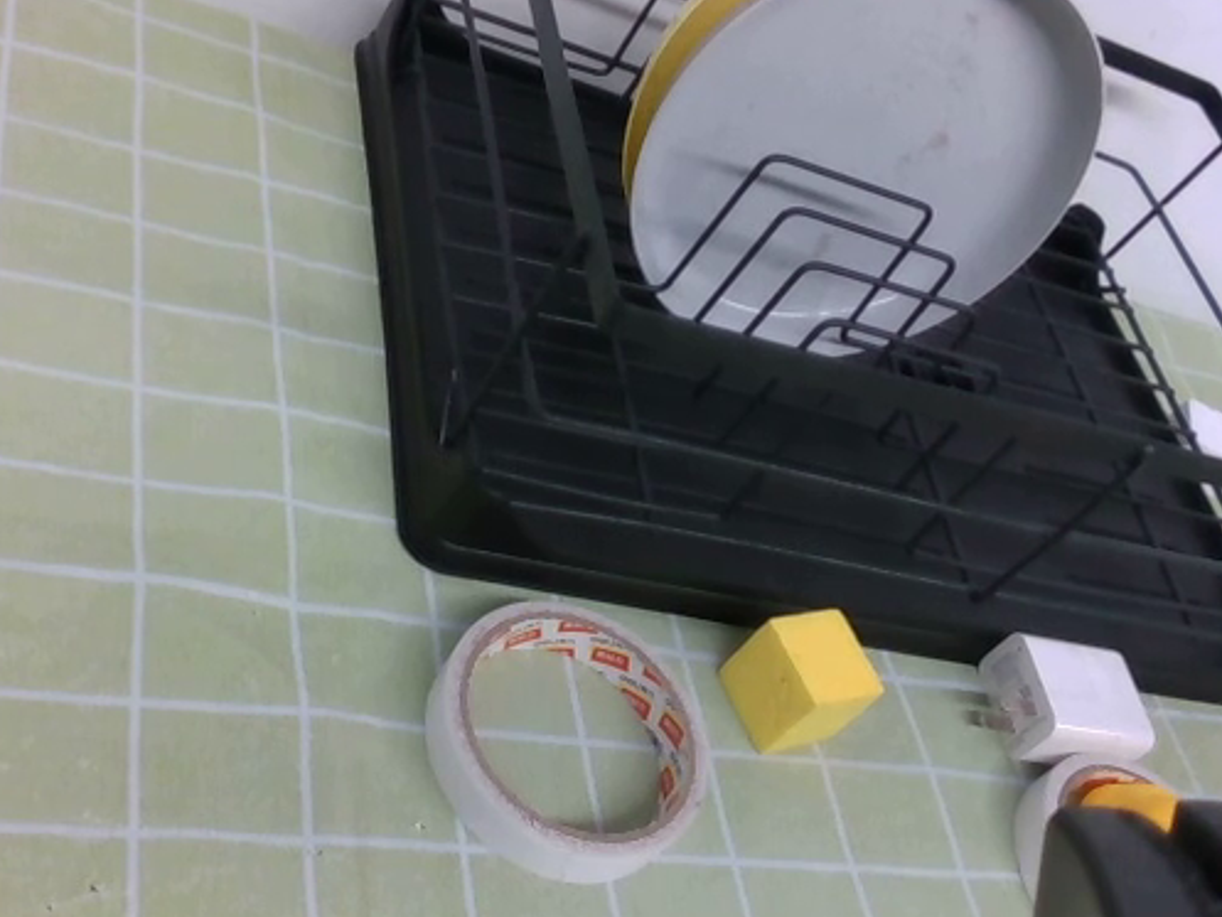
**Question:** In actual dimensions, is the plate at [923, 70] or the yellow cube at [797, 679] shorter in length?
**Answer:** The yellow cube.

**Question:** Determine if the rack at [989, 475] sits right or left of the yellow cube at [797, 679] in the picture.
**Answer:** Right.

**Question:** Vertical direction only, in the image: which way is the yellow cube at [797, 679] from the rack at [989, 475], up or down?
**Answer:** Down.

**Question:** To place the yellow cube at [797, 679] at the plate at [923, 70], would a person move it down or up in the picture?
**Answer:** Up.

